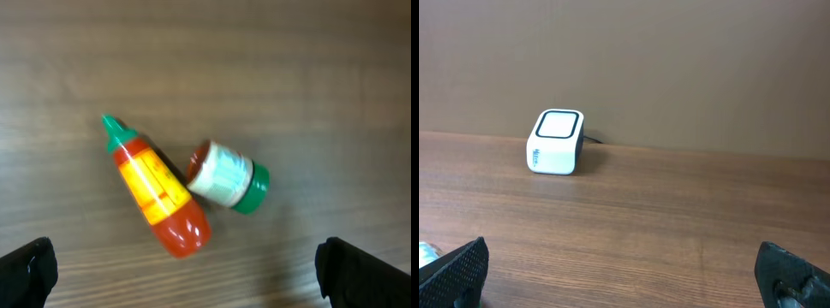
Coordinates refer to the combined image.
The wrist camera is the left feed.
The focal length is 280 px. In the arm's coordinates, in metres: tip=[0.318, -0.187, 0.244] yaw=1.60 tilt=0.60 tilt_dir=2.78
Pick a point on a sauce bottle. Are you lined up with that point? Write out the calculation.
Sauce bottle: pixel (155, 188)
Going straight down, the gripper lands at: (139, 202)
Error right in the image ≈ 0.016 m
Error up in the image ≈ 0.016 m
Image right, in the arm's axes = (cos(yaw), sin(yaw)) = (cos(1.60), sin(1.60)) = (-0.029, 1.000)
Image up, in the arm's axes = (-sin(yaw), cos(yaw)) = (-1.000, -0.029)
Move = error right × image right + error up × image up = 0.016 × (-0.029, 1.000) + 0.016 × (-1.000, -0.029) = (-0.016, 0.016) m
Target = tip + move = (0.318, -0.187) + (-0.016, 0.016) = (0.302, -0.171) m
Length of the move = √((-0.016)² + 0.016²) = 0.023 m
Lined up (within 0.02 m)? 0.023 ≥ 0.02, so no
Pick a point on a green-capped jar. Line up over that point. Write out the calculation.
Green-capped jar: pixel (229, 177)
Going straight down, the gripper lands at: (139, 202)
Error right in the image ≈ 0.096 m
Error up in the image ≈ 0.028 m
Image right, in the arm's axes = (cos(yaw), sin(yaw)) = (cos(1.60), sin(1.60)) = (-0.029, 1.000)
Image up, in the arm's axes = (-sin(yaw), cos(yaw)) = (-1.000, -0.029)
Move = error right × image right + error up × image up = 0.096 × (-0.029, 1.000) + 0.028 × (-1.000, -0.029) = (-0.031, 0.095) m
Target = tip + move = (0.318, -0.187) + (-0.031, 0.095) = (0.287, -0.092) m
Length of the move = √((-0.031)² + 0.095²) = 0.100 m
Lined up before the move (within 0.02 m)? 0.100 ≥ 0.02, so no
